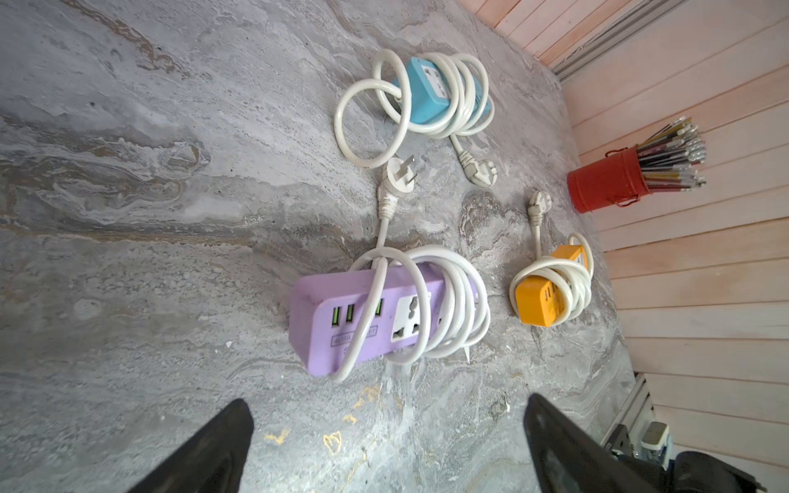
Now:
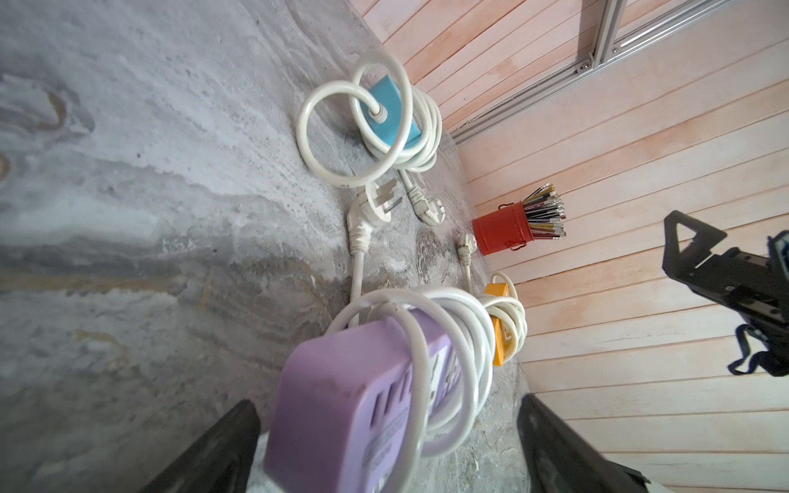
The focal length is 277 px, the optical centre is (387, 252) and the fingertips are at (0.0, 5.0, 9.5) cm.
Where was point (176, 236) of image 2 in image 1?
[252, 214]
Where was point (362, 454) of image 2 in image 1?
[329, 340]
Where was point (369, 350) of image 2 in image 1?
[342, 283]
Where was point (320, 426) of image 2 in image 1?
[302, 320]
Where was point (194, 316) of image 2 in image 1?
[262, 259]
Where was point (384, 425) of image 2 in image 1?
[348, 328]
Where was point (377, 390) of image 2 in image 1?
[333, 304]
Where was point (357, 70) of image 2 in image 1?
[376, 65]
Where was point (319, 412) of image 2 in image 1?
[303, 312]
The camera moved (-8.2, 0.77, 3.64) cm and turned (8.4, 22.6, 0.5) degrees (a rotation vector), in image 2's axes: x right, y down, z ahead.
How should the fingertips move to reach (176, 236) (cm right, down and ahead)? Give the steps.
Same point in image 1: (252, 214)
Lens distortion: small
With the camera's turn undone = (252, 214) rotated by (-8.4, -22.6, -0.5) degrees = (76, 251)
Parallax in x = 76 - 176 = -100 px
Pixels from centre = 76 - 387 = -311 px
Depth = (focal length * move right - pixels from centre * move ahead) / parallax = (277 * (-8.2) - (-311) * 3.64) / (-100) = (-2271.4 - (-1132.04)) / (-100) = -1139.36 / (-100) = 11.4 cm
Right of the camera = (x - centre x) * depth / focal length = (176 - 387) * 11.4 / 277 = -8.7 cm
Down from the camera = (y - centre y) * depth / focal length = (236 - 252) * 11.4 / 277 = -0.7 cm
Offset = (right, down, depth) - fingertips = (-8.7, -0.7, 11.4) - (0.0, 5.0, 9.5) = (-8.7, -5.7, 1.9) cm
Between the fingers? no
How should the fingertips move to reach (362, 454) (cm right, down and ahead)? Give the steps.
Same point in image 1: (329, 340)
Lens distortion: small
With the camera's turn undone = (329, 340) rotated by (-8.4, -22.6, -0.5) degrees = (189, 412)
Parallax in x = 189 - 362 = -173 px
Pixels from centre = 189 - 387 = -198 px
Depth = (focal length * move right - pixels from centre * move ahead) / parallax = (277 * (-8.2) - (-198) * 3.64) / (-173) = (-2271.4 - (-720.72)) / (-173) = -1550.68 / (-173) = 9.0 cm
Right of the camera: about -0.8 cm
Down from the camera: about 6.1 cm
Offset = (right, down, depth) - fingertips = (-0.8, 6.1, 9.0) - (0.0, 5.0, 9.5) = (-0.8, 1.1, -0.5) cm
Between the fingers? yes
